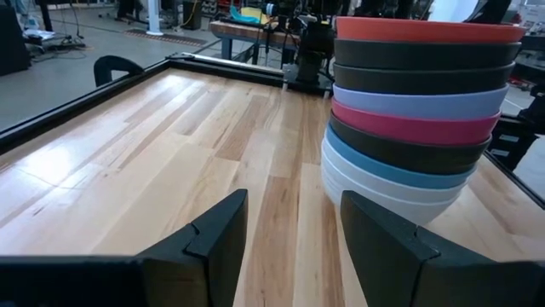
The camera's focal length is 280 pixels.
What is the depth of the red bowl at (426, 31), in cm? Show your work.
Real size ~ 1.3 cm
Edge pixels: (429, 43), (430, 22)
Apparent size = sqrt((430 - 429)**2 + (43 - 22)**2) = 21 px
Distance from the camera = focal length * real size / apparent size = 280 * 1.3 / 21 = 17.3 cm
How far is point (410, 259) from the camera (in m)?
0.064
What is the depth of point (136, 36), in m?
4.455
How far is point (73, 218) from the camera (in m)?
0.264
